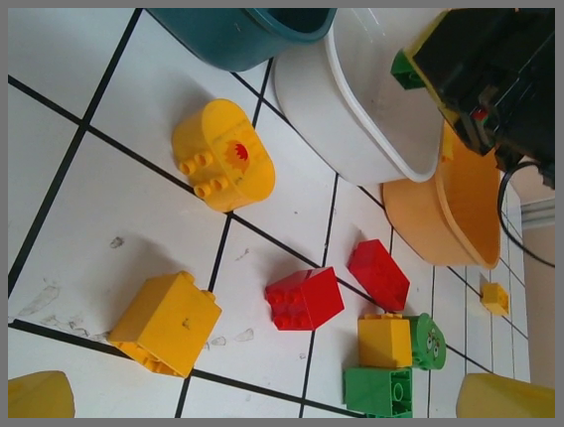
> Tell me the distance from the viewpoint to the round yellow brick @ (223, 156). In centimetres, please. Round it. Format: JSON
{"value_cm": 22}
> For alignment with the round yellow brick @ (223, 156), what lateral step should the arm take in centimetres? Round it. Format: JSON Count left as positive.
{"left_cm": 2}
